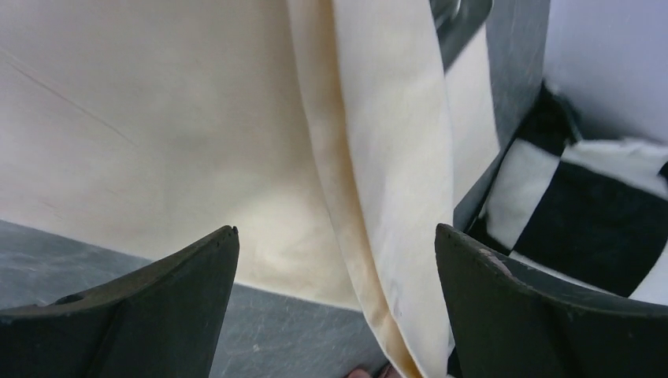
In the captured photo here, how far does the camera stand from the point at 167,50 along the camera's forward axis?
0.496 feet

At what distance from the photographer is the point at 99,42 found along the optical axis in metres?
0.13

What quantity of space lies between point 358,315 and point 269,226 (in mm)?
267

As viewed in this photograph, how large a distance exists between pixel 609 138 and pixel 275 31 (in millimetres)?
560

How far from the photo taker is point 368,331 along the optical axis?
52.6 cm

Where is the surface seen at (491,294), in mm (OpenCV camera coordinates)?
(42, 29, 94)

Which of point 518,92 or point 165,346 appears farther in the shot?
point 518,92

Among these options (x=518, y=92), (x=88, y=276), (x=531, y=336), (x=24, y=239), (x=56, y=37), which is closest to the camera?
(x=531, y=336)

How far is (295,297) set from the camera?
330 mm

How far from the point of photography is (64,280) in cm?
17.5

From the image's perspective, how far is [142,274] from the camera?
9.1 cm

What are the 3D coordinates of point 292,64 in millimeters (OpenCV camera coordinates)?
(-27, -73, 198)

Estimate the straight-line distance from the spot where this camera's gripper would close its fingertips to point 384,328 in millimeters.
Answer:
87

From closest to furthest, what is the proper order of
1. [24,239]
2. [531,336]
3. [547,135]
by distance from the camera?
1. [531,336]
2. [24,239]
3. [547,135]

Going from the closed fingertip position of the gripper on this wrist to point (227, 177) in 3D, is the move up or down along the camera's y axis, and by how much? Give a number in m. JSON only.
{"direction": "up", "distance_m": 0.026}

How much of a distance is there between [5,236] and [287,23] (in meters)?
0.17

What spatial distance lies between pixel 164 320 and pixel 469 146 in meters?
0.41

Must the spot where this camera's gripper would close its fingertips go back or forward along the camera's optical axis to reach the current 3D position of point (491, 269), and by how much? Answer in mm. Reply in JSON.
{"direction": "back", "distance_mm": 56}

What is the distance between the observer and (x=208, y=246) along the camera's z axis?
115 mm

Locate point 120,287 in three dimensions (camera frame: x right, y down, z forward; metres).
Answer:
(-0.053, 0.024, 0.082)

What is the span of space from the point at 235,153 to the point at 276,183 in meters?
0.04

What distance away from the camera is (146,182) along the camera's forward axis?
0.18 meters

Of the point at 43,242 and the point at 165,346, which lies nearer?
the point at 165,346

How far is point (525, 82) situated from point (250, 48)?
403 mm

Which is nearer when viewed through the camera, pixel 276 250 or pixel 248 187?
pixel 248 187

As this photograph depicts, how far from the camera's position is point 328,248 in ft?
1.07

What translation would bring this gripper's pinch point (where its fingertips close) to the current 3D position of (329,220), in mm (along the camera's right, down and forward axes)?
(-7, 9, 153)
